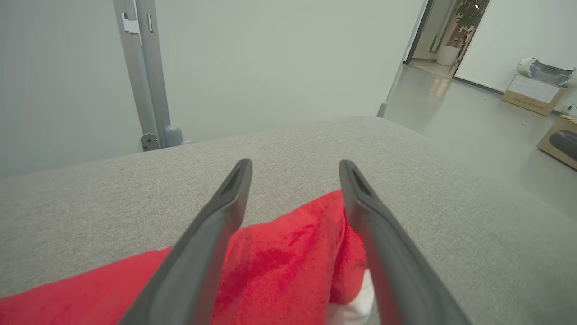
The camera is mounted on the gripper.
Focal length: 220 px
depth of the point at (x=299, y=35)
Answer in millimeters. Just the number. 654
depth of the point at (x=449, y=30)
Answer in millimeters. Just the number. 3788
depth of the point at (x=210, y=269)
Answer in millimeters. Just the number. 64
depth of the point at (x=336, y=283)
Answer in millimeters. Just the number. 115
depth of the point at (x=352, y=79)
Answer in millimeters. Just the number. 878
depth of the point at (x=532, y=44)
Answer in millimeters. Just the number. 2692
